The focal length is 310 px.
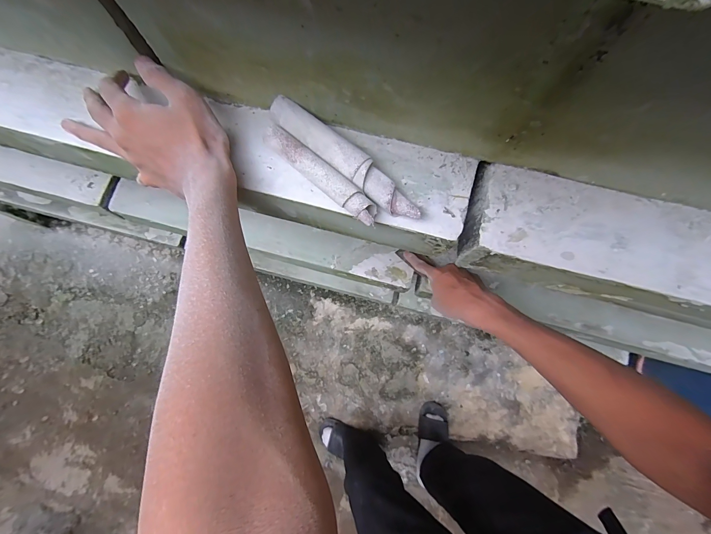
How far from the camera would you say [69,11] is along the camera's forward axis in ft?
0.825

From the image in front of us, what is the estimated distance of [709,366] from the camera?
0.522 m

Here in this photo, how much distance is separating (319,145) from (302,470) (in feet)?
0.790

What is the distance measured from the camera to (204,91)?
1.009 feet

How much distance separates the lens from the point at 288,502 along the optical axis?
14.0 centimetres

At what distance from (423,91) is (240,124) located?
0.185 metres

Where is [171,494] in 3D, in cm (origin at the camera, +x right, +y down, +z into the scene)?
(-7.6, 9.4, 12.7)

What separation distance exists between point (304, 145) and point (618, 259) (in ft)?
0.983

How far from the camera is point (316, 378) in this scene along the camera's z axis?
1.289m

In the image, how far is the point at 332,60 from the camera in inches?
9.08

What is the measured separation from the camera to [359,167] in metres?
0.265

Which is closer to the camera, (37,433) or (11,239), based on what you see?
(37,433)

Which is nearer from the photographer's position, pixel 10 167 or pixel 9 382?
pixel 10 167

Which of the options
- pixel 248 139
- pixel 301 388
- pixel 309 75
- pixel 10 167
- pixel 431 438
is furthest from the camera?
pixel 301 388

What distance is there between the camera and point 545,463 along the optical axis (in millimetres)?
1194

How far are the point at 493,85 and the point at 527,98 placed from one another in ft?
0.088

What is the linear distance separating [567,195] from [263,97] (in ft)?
0.992

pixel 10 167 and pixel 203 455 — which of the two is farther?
pixel 10 167

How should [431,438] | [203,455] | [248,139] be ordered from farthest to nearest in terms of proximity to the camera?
1. [431,438]
2. [248,139]
3. [203,455]

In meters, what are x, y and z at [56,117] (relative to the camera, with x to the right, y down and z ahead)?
(-0.304, -0.152, 0.312)

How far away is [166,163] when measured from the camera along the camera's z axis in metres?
0.266

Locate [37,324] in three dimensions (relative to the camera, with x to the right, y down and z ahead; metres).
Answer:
(-1.413, 0.257, 1.364)

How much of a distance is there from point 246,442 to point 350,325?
46.79 inches
